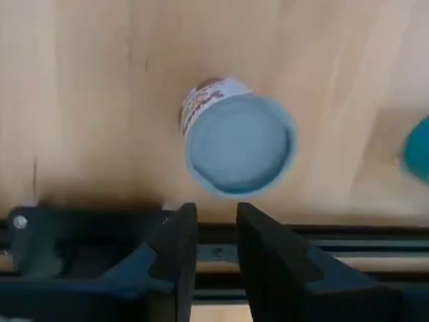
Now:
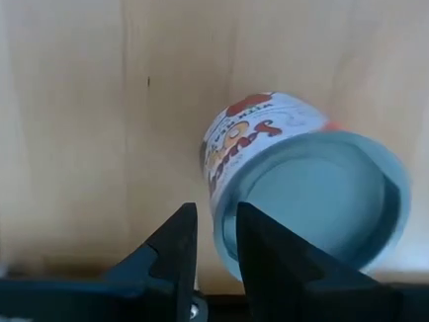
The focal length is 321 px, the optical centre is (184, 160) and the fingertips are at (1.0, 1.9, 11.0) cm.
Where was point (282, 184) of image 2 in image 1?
[227, 128]
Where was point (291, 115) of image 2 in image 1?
[231, 88]
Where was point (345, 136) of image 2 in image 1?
[258, 99]
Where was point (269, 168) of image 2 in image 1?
[216, 117]
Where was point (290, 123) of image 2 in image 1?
[230, 91]
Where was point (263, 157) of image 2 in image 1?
[213, 110]
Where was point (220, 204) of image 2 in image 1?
[188, 141]
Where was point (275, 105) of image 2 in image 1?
[224, 83]
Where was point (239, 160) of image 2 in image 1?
[199, 111]
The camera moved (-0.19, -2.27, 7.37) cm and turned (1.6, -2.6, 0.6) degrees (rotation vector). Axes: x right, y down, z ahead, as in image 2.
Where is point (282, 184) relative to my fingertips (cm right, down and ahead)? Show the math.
Match in image 1: (227, 128)
Lens distortion: small
Corrected for the turn = (227, 128) rotated by (-1.6, 2.6, -0.6) degrees = (242, 136)
Parallax in y = 136 - 184 = -48 px
Pixels from centre = 136 - 160 = -24 px
Depth = (focal length * move down - pixels from centre * move ahead) / parallax = (321 * (-2.27) - (-24) * 7.37) / (-48) = (-728.67 - (-176.88)) / (-48) = -551.79 / (-48) = 11.5 cm
Right of the camera = (x - centre x) * depth / focal length = (282 - 184) * 11.5 / 321 = 3.5 cm
Down from the camera = (y - centre y) * depth / focal length = (184 - 160) * 11.5 / 321 = 0.9 cm
From the fingertips = (right, down, depth) - fingertips = (3.5, 0.9, 11.5) - (1.0, 1.9, 11.0) = (2.5, -1.0, 0.5) cm
Between the fingers? maybe
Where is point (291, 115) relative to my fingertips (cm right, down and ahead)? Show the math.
Match in image 1: (231, 88)
Lens distortion: small
Corrected for the turn = (231, 88) rotated by (-1.6, 2.6, -0.6) degrees = (245, 96)
Parallax in x = 245 - 291 = -46 px
Pixels from centre = 245 - 184 = 61 px
Depth = (focal length * move right - pixels from centre * move ahead) / parallax = (321 * (-0.19) - 61 * 7.37) / (-46) = (-60.99 - 449.57) / (-46) = -510.56 / (-46) = 11.1 cm
Right of the camera = (x - centre x) * depth / focal length = (291 - 184) * 11.1 / 321 = 3.7 cm
Down from the camera = (y - centre y) * depth / focal length = (115 - 160) * 11.1 / 321 = -1.6 cm
From the fingertips = (right, down, depth) - fingertips = (3.7, -1.6, 11.1) - (1.0, 1.9, 11.0) = (2.7, -3.5, 0.1) cm
Between the fingers? no
